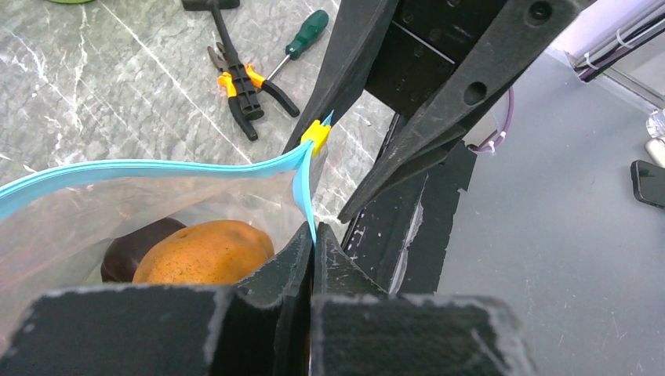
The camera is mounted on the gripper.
Tell me the sideways offset of the green-handled screwdriver relative to the end effector. Answer in cm. A rough figure will do. Positive means right.
-2
Depth reading at the green-handled screwdriver? Answer in cm. A rough figure will do.
46
